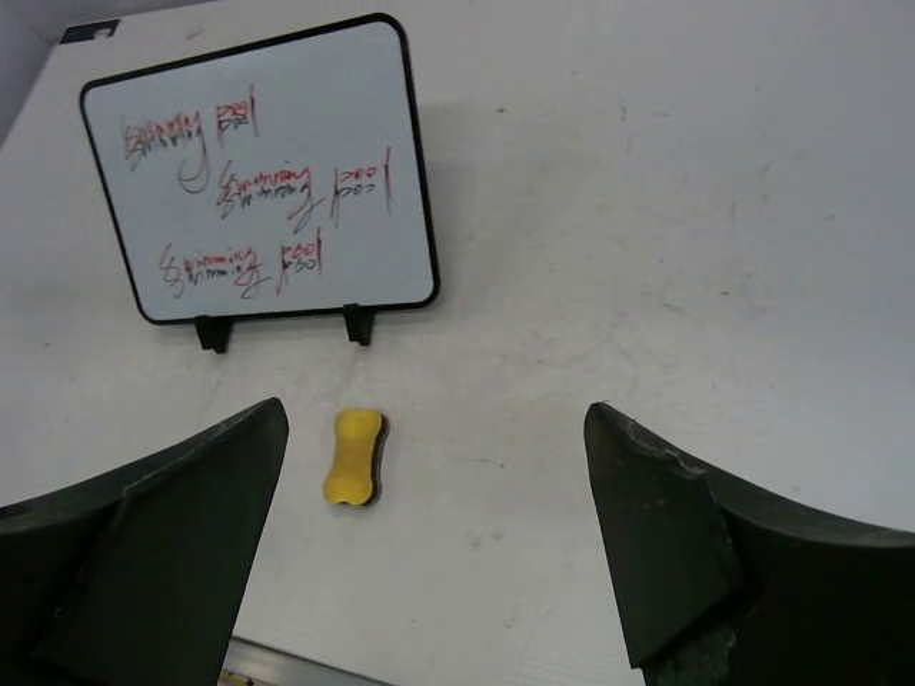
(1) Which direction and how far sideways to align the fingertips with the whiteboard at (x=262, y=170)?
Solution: 15.2 centimeters left
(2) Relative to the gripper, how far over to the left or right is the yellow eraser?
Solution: 6.8 centimeters left
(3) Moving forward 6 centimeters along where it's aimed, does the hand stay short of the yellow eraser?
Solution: yes
